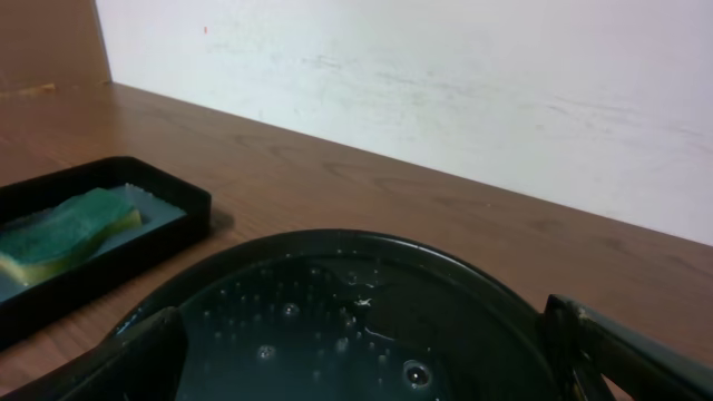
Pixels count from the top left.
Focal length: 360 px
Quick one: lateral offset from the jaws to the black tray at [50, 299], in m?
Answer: left: 0.232 m
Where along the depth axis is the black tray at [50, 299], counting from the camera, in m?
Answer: 0.274 m
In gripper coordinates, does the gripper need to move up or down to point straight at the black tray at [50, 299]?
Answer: down
